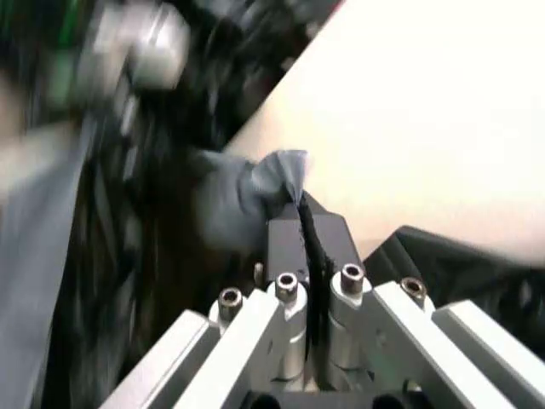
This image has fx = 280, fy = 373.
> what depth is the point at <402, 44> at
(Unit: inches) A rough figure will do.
22 inches
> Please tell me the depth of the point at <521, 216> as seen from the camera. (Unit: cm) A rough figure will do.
39 centimeters
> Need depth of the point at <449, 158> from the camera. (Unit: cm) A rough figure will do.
46 centimeters
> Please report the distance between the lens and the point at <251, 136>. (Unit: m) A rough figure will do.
0.75 meters
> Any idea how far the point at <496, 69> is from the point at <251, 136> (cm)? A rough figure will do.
52 centimeters
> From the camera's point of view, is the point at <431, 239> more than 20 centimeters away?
yep
